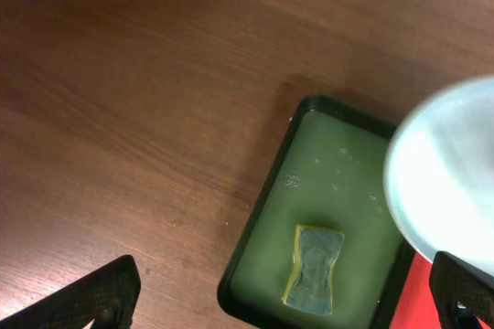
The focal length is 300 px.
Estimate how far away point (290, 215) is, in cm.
36.8
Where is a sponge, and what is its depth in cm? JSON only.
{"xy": [313, 269], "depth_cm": 33.4}
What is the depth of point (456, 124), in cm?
26.4
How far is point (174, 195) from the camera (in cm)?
37.7
